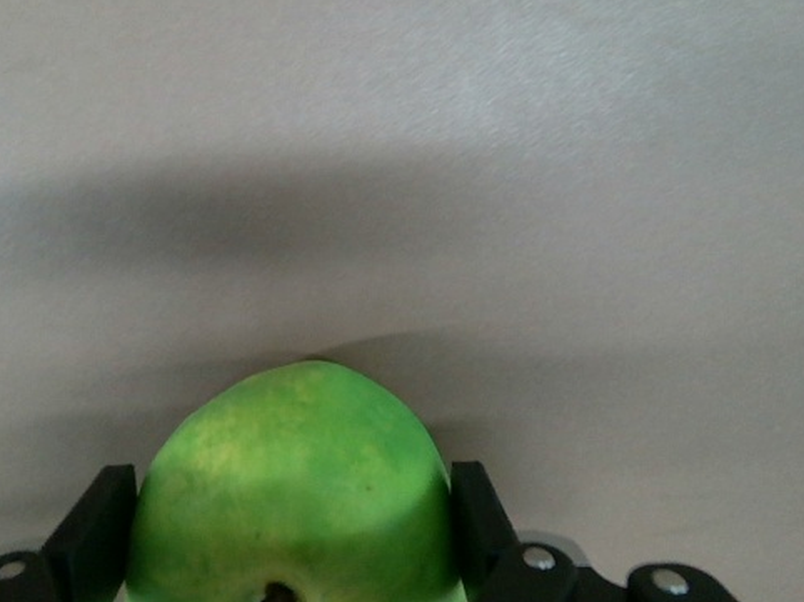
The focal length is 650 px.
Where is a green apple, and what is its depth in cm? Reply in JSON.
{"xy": [292, 526], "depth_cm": 12.5}
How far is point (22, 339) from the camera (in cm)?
18.7
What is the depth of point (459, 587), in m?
0.14
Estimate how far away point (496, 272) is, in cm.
17.7
